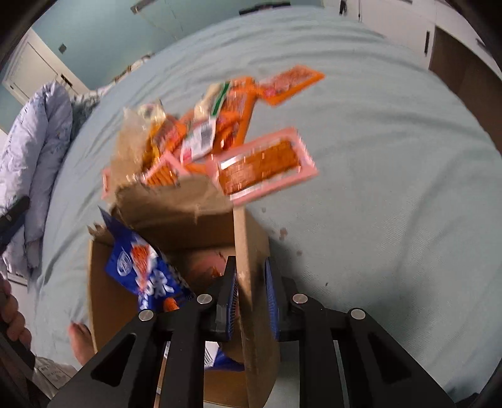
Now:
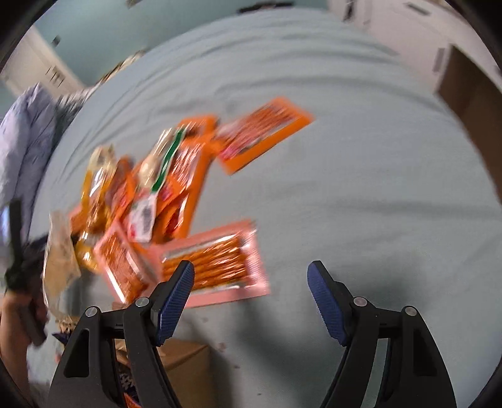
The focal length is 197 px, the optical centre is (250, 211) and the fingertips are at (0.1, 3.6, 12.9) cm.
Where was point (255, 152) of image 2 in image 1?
[289, 93]
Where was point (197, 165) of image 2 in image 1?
[246, 102]
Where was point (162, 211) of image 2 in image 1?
[220, 131]
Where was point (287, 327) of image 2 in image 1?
[338, 202]
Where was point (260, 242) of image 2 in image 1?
[304, 141]
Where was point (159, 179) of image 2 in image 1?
[213, 113]
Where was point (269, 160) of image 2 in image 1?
[300, 97]
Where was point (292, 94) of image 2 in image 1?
[308, 63]
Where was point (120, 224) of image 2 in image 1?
[172, 154]
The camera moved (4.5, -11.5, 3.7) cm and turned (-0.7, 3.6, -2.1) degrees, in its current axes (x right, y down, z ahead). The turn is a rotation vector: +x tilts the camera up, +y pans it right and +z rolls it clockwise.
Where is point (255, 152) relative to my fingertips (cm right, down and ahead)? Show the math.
In image 1: (289, 93)
Lens distortion: too large to triangulate
Estimated depth ≈ 22.8 cm
Right of the camera ≈ 0.6 cm
Down from the camera ≈ -7.1 cm
From the fingertips = (right, down, depth) - fingertips = (0.6, -7.1, 22.8) - (0.1, 3.6, 12.9) = (0.5, -10.7, 9.9) cm
Would closing now pinch that exact spot? no
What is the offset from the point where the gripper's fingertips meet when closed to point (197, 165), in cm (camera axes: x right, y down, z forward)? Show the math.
In image 1: (246, 102)
Lens distortion: too large to triangulate
Estimated depth ≈ 23.2 cm
Right of the camera ≈ -6.5 cm
Down from the camera ≈ -5.7 cm
From the fingertips = (right, down, depth) - fingertips = (-6.5, -5.7, 23.2) - (0.1, 3.6, 12.9) = (-6.6, -9.3, 10.3) cm
Would closing now pinch that exact spot? no
